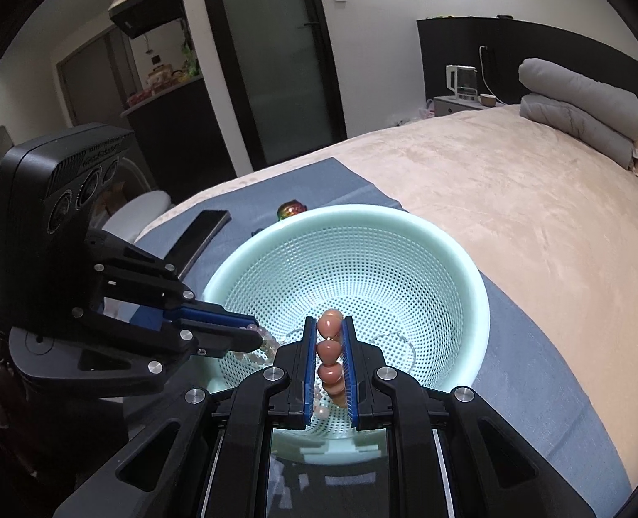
Prompt: Does the spot at pixel <251, 377> appear deeper in the image than the bed at <511, 201>? Reply YES or NO.
Response: NO

Prompt: For this image, determine the depth of the spot at pixel <381, 404>.
Response: It's about 6.8 cm away.

Prompt: Tell me the distance between the spot at pixel <251, 377> and the bed at <511, 201>.
Response: Best guess: 42.2 cm.

Prompt: Calculate the distance from the spot at pixel <278, 350> to the spot at pixel <319, 215>.
Response: Approximately 16.2 cm.

Prompt: Pick the farther one: the spot at pixel <319, 215> or the spot at pixel <345, 441>.
Response: It would be the spot at pixel <319, 215>.

